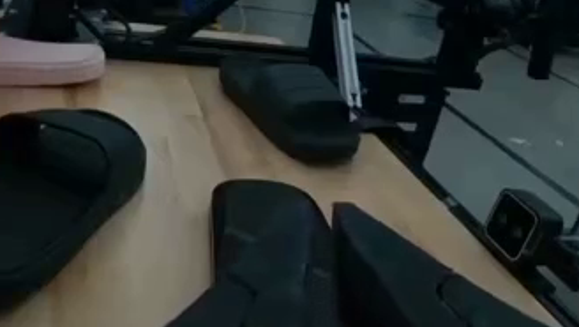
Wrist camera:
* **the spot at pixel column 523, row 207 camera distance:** 455 mm
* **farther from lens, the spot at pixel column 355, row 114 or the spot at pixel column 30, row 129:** the spot at pixel column 355, row 114
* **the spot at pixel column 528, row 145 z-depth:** 3507 mm
